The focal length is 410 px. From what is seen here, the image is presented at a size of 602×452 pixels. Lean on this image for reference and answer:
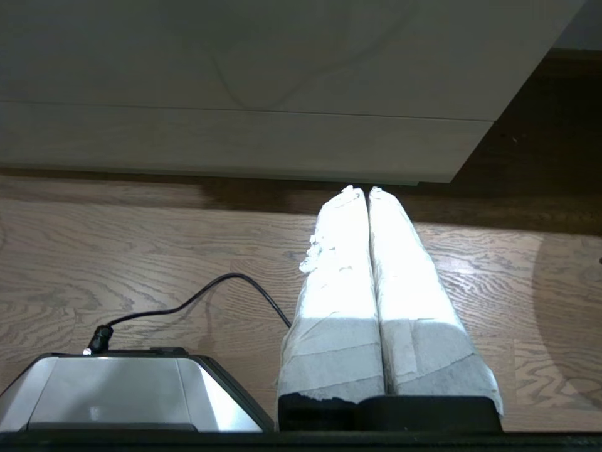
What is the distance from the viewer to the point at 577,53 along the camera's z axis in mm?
914

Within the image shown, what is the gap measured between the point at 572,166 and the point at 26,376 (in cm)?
112.4

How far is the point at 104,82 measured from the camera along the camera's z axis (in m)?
0.552

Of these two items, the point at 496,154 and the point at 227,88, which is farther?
the point at 496,154

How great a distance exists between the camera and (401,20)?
0.390 m

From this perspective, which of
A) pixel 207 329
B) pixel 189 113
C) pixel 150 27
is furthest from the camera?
pixel 207 329

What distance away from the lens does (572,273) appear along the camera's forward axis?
0.811 meters

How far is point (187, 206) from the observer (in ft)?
3.071

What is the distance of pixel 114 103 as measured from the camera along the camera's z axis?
60.5cm

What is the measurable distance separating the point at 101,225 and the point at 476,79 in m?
0.836

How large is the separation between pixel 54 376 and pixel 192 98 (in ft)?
1.489

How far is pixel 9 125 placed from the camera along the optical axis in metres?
0.711

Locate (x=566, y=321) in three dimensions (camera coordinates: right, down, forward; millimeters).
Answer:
(552, 199, 788)

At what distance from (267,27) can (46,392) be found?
23.20 inches

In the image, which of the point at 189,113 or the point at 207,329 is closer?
the point at 189,113

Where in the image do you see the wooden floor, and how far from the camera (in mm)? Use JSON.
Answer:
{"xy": [116, 250], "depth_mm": 922}

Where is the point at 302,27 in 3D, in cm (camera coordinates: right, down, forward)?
(0.2, -20.6, 41.6)

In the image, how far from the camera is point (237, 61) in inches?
19.04
